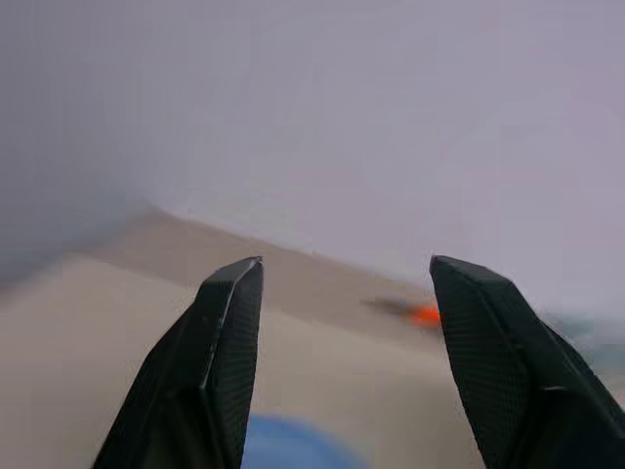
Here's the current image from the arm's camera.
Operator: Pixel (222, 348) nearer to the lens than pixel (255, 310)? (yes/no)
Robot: yes
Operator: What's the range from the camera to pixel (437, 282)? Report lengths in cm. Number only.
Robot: 10.1
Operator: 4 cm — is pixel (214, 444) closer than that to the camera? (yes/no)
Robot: no
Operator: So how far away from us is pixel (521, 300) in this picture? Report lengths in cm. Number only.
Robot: 7.0
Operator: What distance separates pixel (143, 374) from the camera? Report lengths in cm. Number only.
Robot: 6.3
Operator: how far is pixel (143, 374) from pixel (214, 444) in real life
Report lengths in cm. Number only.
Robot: 1.6
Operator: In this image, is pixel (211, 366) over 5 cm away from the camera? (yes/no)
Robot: yes
